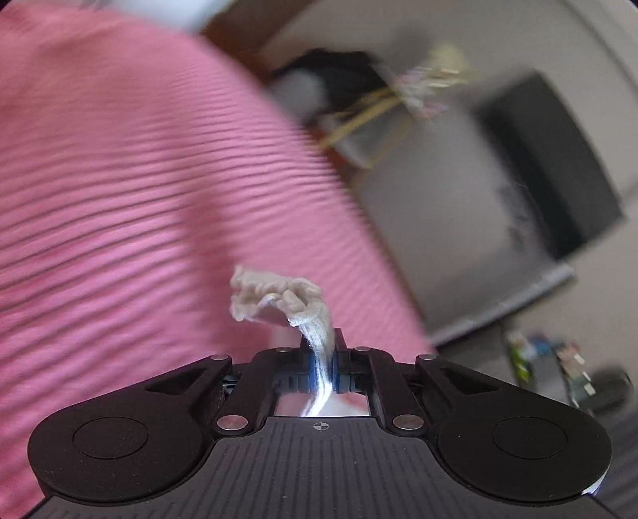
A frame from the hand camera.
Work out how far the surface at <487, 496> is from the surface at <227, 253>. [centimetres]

23.4 centimetres

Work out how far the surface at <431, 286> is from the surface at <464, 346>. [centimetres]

42.6 centimetres

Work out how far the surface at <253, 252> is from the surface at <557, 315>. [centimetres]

170.3 centimetres

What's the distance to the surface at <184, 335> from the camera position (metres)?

0.178 metres

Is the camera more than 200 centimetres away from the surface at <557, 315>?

no

